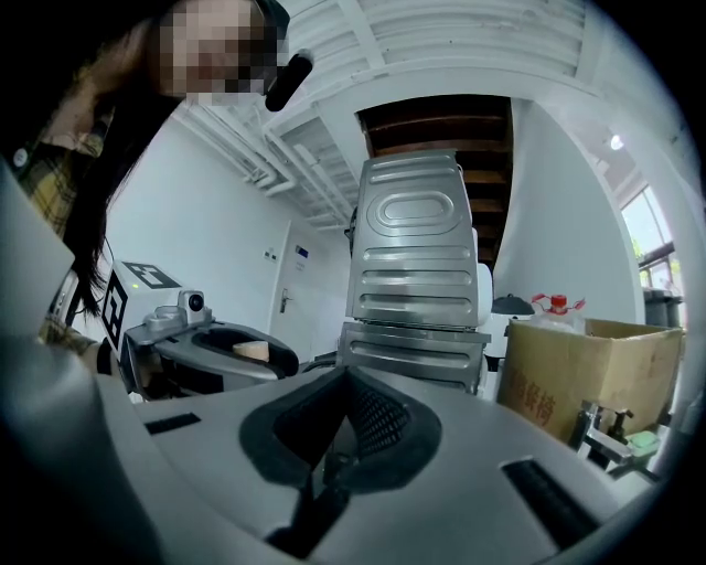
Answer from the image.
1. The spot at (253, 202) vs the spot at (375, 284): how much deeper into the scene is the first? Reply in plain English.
100.8 cm farther.
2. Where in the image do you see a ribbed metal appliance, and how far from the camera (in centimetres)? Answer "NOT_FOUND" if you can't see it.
(413, 265), 56.4 cm
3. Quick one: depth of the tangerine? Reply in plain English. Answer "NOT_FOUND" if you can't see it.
NOT_FOUND
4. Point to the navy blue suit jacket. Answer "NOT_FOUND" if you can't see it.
NOT_FOUND
